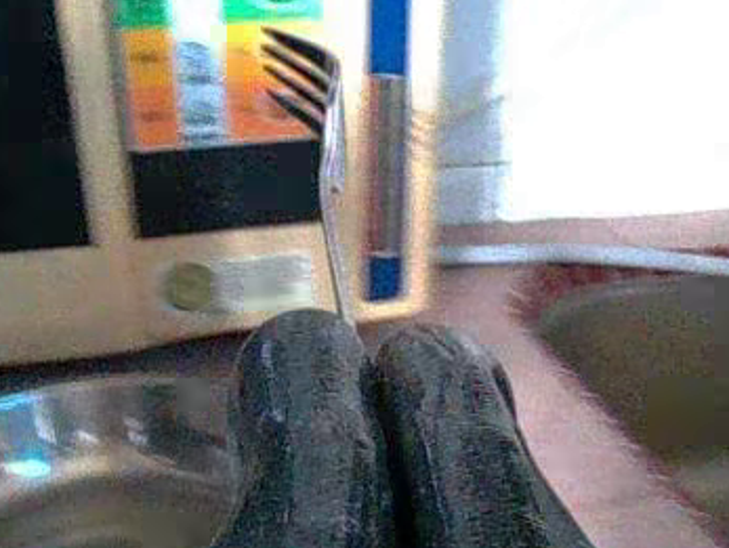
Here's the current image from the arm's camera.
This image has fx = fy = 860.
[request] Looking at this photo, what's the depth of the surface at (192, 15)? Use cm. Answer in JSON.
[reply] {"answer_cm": 28}
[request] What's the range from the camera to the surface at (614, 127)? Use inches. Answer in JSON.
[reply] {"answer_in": 21}
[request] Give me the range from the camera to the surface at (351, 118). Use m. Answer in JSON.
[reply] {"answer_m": 0.31}
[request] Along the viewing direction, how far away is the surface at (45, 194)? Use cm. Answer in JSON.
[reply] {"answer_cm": 29}
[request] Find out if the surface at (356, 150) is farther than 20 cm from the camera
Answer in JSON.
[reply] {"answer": true}
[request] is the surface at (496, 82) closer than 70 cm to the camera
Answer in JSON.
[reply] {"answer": true}
